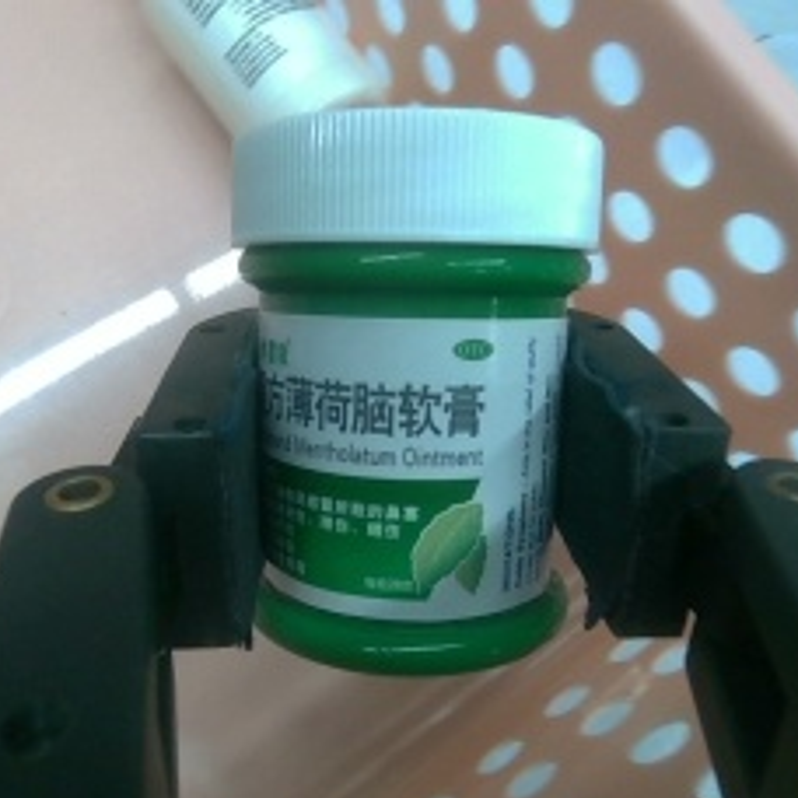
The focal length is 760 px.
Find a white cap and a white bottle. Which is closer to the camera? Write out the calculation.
White cap: pixel (418, 173), depth ≈ 8.1 cm
White bottle: pixel (257, 61), depth ≈ 14.3 cm
Depths: 8.1 < 14.3
Answer: white cap
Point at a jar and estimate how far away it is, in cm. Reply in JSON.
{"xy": [414, 383], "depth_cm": 8.7}
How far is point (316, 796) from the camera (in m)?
0.14
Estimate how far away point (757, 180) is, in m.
0.10
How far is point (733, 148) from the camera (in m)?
0.10
